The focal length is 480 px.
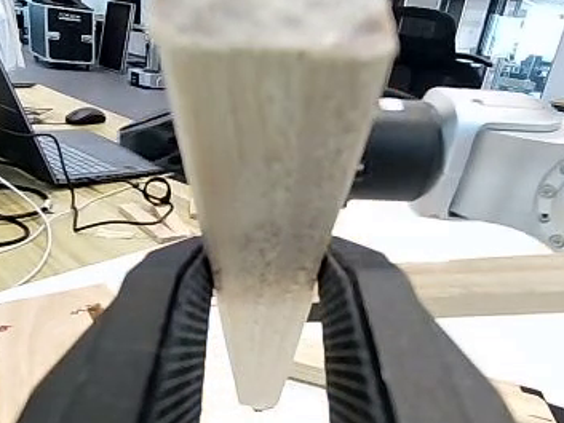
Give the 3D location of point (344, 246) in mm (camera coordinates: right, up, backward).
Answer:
(11, -6, -88)

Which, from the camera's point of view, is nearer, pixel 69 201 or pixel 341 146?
pixel 341 146

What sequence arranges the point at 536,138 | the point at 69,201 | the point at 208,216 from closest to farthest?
the point at 208,216 → the point at 536,138 → the point at 69,201

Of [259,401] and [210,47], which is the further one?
[259,401]

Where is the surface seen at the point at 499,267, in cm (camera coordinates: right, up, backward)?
(7.5, -1.9, -16.9)

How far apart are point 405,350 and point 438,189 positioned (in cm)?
17.4

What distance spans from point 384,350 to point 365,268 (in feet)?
0.063

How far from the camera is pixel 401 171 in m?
0.221

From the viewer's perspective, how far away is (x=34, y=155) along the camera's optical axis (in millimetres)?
751

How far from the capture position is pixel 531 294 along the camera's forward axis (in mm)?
166

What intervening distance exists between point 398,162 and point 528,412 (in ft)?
1.047

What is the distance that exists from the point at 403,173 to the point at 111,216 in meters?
0.609

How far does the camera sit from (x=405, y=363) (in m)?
0.061

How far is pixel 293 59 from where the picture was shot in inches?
2.21

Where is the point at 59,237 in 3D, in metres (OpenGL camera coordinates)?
(-0.306, -0.036, -0.657)

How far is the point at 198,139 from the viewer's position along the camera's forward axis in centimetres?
6.4

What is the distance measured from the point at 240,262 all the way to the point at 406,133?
0.153 meters

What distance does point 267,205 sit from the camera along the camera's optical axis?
72 mm

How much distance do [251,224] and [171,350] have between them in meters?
0.023

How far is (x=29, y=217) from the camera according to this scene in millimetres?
687

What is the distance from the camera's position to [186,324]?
7.2cm

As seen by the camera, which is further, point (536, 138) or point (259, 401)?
point (536, 138)

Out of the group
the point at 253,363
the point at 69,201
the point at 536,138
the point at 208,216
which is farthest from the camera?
the point at 69,201
